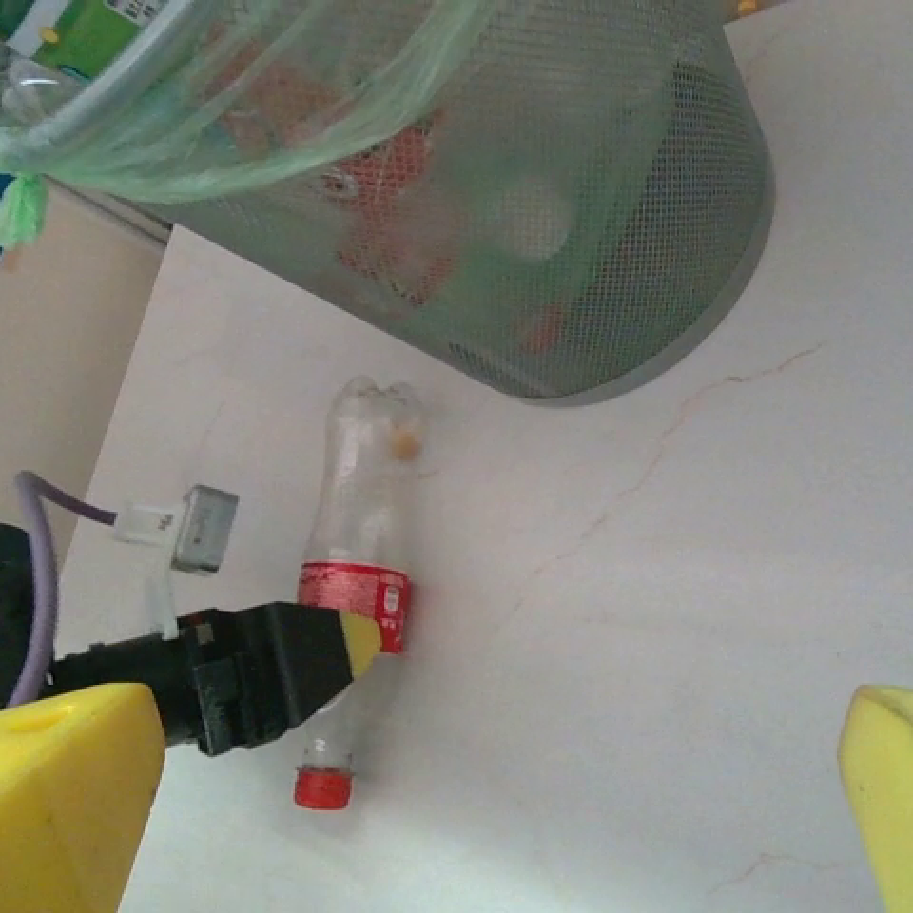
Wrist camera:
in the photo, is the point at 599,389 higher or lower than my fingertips Higher
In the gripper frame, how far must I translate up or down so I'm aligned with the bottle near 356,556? Down 17.3 centimetres
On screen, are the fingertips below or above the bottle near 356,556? Below
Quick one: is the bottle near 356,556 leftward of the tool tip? Yes
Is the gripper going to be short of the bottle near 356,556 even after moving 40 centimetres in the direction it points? No
